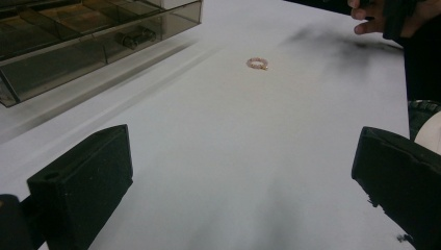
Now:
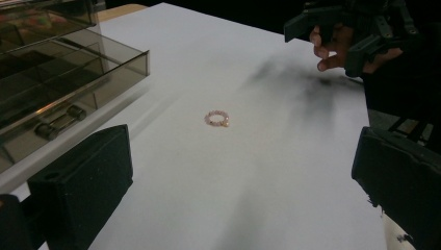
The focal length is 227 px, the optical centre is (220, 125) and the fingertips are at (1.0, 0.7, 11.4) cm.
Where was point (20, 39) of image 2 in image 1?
out of view
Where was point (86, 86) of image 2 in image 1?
[145, 19]
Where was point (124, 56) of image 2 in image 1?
[181, 3]
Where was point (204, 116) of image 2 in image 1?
[246, 60]
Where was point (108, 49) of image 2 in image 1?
[167, 2]
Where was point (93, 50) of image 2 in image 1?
[153, 4]
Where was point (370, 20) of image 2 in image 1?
out of view
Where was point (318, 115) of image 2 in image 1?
[353, 68]
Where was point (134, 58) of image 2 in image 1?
[190, 4]
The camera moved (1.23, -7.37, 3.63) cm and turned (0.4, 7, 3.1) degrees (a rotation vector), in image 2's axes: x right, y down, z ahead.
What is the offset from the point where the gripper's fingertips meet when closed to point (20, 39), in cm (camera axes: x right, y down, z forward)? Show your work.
Match in image 1: out of view, so can't triangulate
Estimated depth ≈ 18.7 cm
Right of the camera ≈ -16.7 cm
Down from the camera ≈ -7.2 cm
From the fingertips = (right, down, depth) - fingertips = (-16.7, -7.2, 18.7) - (1.0, 0.7, 11.4) = (-17.7, -7.9, 7.3) cm
Between the fingers? no
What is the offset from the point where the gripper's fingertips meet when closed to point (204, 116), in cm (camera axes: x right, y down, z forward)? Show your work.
Match in image 1: (246, 60)
Lens distortion: small
With the camera's turn undone = (246, 60) rotated by (-0.4, -7, -3.1) degrees = (215, 62)
Disparity in y = 62 - 116 = -54 px
Pixels from centre = 62 - 125 = -63 px
Depth = (focal length × move down - pixels from centre × move ahead) / disparity = (227 × (-7.37) - (-63) × 3.63) / (-54) = (-1672.99 - (-228.69)) / (-54) = -1444.3 / (-54) = 26.7 cm
Right of the camera = (x - centre x) × depth / focal length = (204 - 220) × 26.7 / 227 = -1.9 cm
Down from the camera = (y - centre y) × depth / focal length = (116 - 125) × 26.7 / 227 = -1.1 cm
From the fingertips = (right, down, depth) - fingertips = (-1.9, -1.1, 26.7) - (1.0, 0.7, 11.4) = (-2.9, -1.8, 15.3) cm
Between the fingers? no
